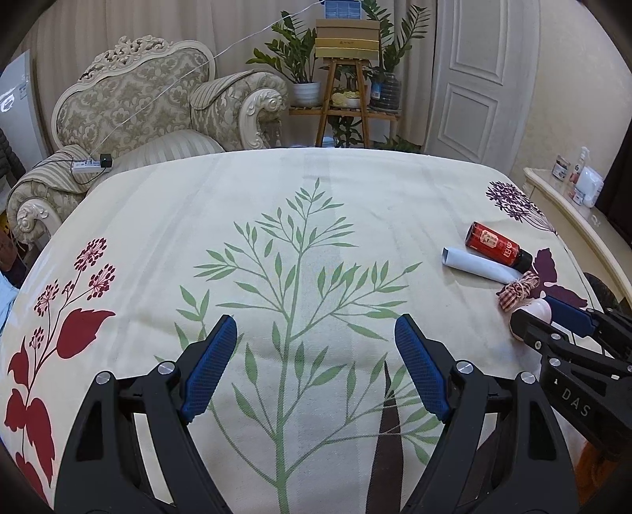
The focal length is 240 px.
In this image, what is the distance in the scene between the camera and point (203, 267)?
0.587ft

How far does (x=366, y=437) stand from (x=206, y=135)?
1.10 metres

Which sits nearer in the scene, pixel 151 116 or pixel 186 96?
pixel 151 116

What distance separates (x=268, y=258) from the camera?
0.610 feet

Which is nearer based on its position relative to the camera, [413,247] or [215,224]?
[413,247]

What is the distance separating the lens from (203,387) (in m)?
0.07

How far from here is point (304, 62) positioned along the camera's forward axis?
3.169 feet

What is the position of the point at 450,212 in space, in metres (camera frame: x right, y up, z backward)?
(0.143, 0.046, -0.231)

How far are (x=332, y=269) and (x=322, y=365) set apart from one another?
0.238ft

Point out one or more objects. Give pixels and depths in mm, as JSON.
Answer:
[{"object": "table", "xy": [316, 189], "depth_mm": 255}, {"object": "armchair", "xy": [130, 118], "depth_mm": 881}, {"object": "red bottle", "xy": [496, 245], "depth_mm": 173}]

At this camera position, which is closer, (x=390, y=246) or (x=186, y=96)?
(x=390, y=246)

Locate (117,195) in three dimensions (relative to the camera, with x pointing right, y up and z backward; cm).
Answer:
(-31.1, 9.4, -27.7)

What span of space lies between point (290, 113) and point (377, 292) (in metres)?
1.22

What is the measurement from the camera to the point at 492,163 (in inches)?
50.19

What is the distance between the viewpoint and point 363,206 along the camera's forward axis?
234 mm

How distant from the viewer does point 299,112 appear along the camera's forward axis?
109.6cm

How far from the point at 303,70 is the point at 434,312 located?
1.33 m

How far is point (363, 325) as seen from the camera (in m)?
0.15
